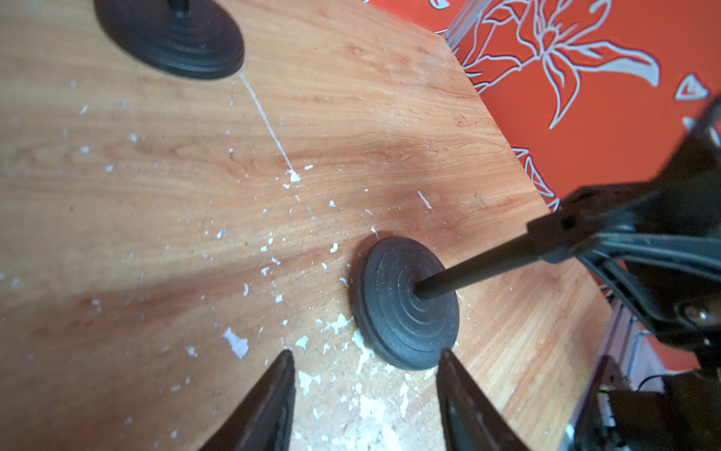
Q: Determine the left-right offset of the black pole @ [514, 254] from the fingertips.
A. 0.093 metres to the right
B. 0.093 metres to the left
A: A
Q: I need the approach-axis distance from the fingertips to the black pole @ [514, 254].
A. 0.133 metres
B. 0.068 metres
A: B
